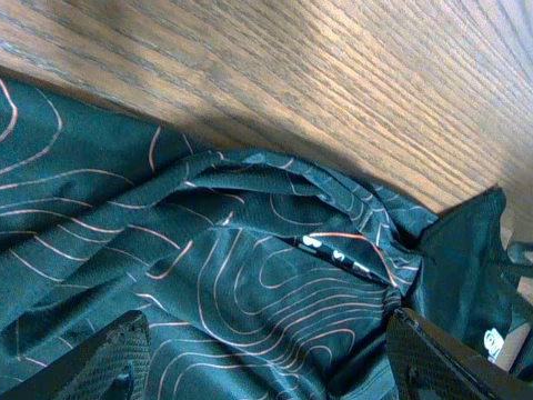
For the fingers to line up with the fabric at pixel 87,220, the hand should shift 8.1 centimeters to the left.
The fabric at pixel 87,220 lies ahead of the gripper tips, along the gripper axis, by 6.9 centimeters.
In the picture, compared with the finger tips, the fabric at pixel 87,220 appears higher.
